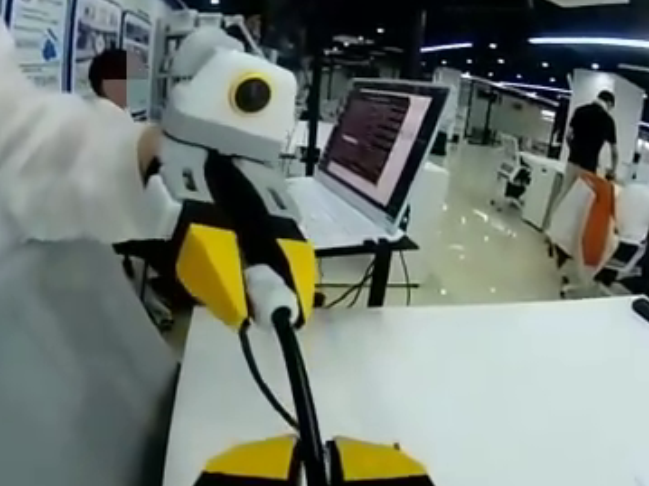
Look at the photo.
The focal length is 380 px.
### What distance is the spot at pixel 373,293 from the camera at (centimeters)?
76.7 cm.

### Is it more than 40 cm from the camera to the spot at pixel 290,280? Return a boolean.
False

### What depth would a depth sensor at the camera report for the spot at pixel 602,194 (centimeters)?
196.3 cm.

### The spot at pixel 150,358 is less than 30 cm from camera, true? Return a boolean.
False

